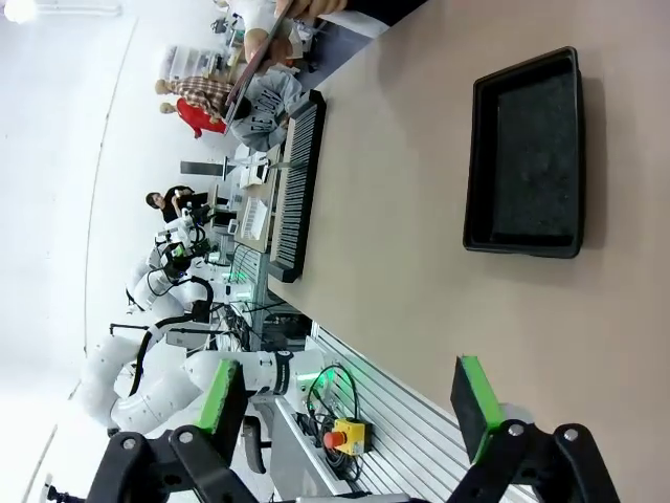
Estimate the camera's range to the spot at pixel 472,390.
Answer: 11.2 centimeters
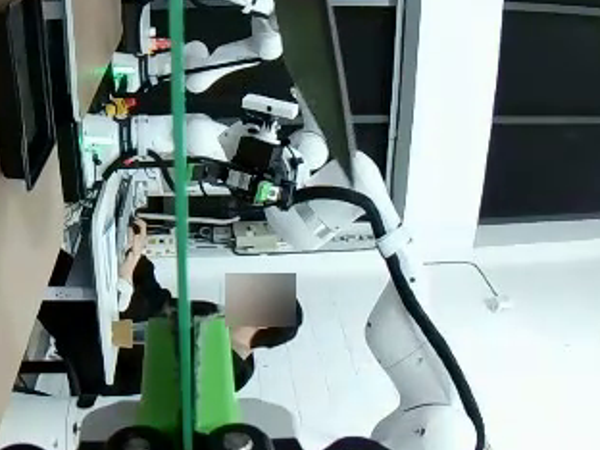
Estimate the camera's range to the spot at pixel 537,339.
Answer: 447.2 centimeters
